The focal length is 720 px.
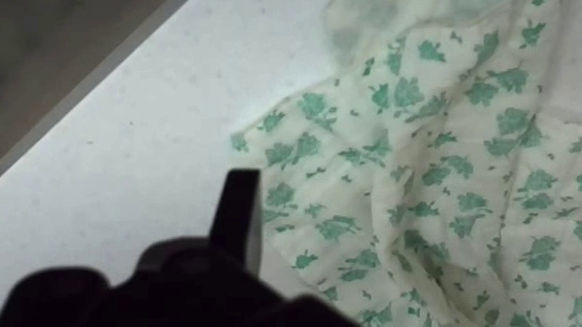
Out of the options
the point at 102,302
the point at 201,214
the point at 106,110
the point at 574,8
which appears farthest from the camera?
the point at 201,214

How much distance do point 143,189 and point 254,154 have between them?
64 millimetres

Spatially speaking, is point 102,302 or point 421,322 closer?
point 102,302

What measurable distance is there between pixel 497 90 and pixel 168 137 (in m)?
0.16

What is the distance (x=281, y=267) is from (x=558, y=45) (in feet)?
0.60

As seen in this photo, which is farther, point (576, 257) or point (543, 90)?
point (576, 257)

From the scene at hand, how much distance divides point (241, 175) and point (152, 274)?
0.133 ft

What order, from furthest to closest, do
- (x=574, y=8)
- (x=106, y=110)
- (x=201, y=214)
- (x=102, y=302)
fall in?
(x=201, y=214) > (x=106, y=110) > (x=574, y=8) > (x=102, y=302)

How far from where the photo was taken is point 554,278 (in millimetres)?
392

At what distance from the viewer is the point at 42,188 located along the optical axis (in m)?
0.37

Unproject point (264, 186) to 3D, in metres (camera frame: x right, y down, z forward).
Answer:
(-0.013, 0.011, 0.353)

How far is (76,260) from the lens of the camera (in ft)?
1.30

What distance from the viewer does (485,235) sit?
1.204 feet

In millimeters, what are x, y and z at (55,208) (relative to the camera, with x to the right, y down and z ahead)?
(-121, 23, 377)

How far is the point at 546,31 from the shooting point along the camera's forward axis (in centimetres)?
28.5

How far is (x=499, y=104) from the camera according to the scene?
1.020 ft

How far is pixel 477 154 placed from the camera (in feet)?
1.07

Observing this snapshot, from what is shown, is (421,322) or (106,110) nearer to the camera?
(106,110)

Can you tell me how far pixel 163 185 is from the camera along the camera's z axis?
0.36 metres

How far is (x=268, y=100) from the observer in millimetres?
334

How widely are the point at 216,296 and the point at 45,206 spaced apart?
0.29 metres

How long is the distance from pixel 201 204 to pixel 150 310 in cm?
25.8

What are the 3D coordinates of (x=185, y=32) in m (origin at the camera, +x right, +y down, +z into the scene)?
(-0.046, -0.058, 0.316)
